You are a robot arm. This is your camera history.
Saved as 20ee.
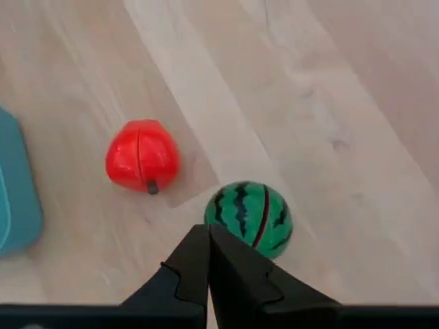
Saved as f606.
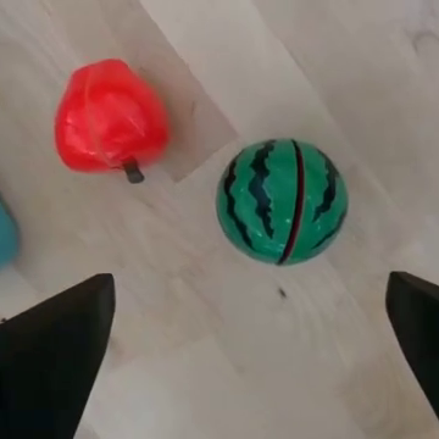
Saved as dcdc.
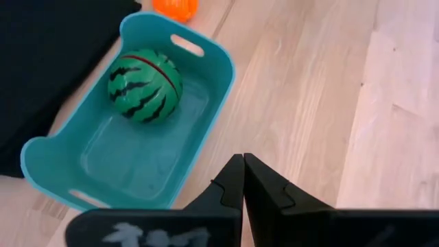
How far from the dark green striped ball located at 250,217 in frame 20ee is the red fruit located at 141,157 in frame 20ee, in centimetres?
about 8.8cm
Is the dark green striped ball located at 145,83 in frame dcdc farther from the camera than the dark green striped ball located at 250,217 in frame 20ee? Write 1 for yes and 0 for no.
0
